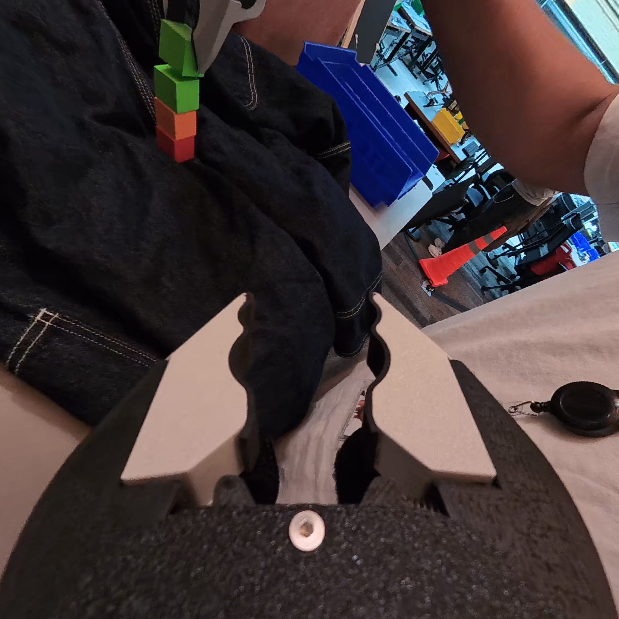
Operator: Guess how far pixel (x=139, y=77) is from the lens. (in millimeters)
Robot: It's about 309 millimeters away.
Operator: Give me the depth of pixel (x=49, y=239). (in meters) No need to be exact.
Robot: 0.21 meters.
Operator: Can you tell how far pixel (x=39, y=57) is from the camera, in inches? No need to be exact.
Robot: It's roughly 10 inches from the lens.
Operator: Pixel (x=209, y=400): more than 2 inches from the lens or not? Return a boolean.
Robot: True
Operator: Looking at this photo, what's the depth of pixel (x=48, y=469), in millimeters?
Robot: Close to 193 millimeters.
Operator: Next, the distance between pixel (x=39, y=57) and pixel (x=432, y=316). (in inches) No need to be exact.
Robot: About 104 inches, straight-line.
